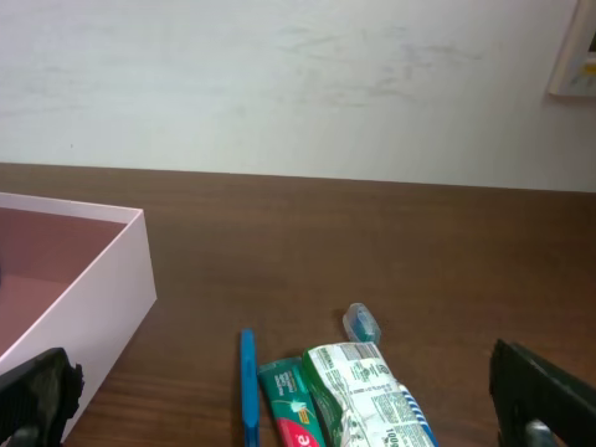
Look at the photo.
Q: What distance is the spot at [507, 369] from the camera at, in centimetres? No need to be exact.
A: 9 centimetres
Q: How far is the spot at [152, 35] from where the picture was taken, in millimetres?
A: 522 millimetres
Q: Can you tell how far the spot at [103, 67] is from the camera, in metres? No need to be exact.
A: 0.54 metres
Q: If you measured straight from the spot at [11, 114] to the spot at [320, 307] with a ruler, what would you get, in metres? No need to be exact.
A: 0.56 metres
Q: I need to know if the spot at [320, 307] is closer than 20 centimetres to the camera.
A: No
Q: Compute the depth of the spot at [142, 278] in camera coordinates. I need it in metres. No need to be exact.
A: 0.33 metres
